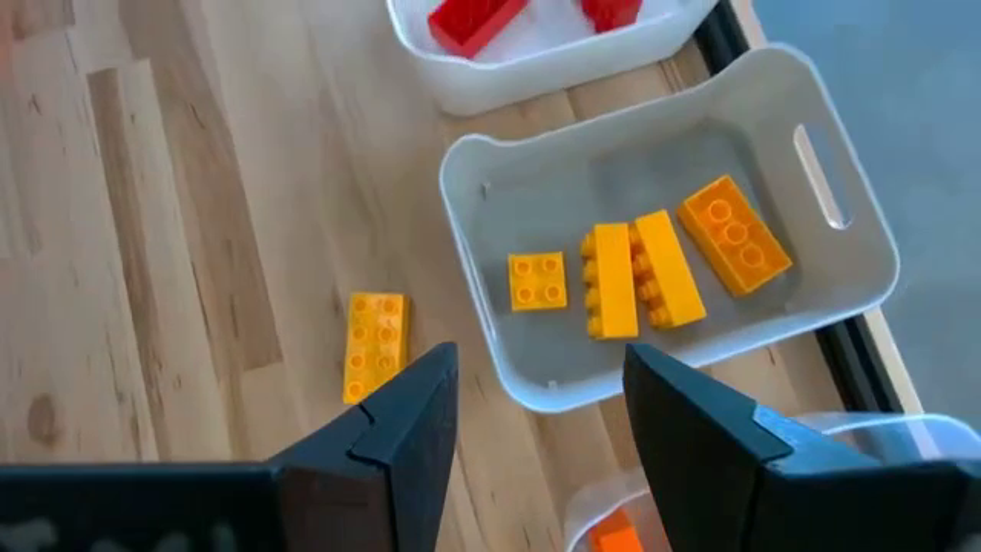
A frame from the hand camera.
Q1. Is the yellow brick at <669, 296> nearer to the camera than the red block at <465, 25>, or the other way round?
A1. The yellow brick

Q2. What length does the yellow-orange block at <738, 243> have? In inches, please.
A2. Roughly 2.6 inches

Q3. is the yellow-orange block at <738, 243> thinner than 3 inches across
A3. Yes

Q4. gripper aperture needed for the small yellow-orange plastic brick at <537, 269>? In inches, please.
A4. Roughly 1.3 inches

Q5. how far away is the small yellow-orange plastic brick at <537, 269> from the camera in this shot
In inches, please.
A5. Roughly 11.5 inches

